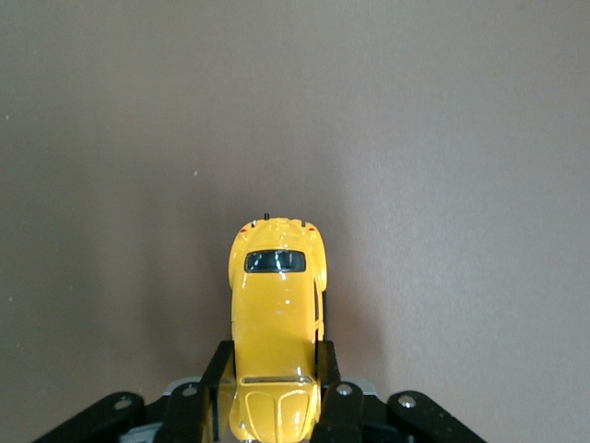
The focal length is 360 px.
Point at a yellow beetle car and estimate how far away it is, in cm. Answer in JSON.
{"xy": [277, 256], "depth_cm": 14.6}
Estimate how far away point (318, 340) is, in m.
0.156
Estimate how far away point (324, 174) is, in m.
0.184
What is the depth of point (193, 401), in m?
0.111
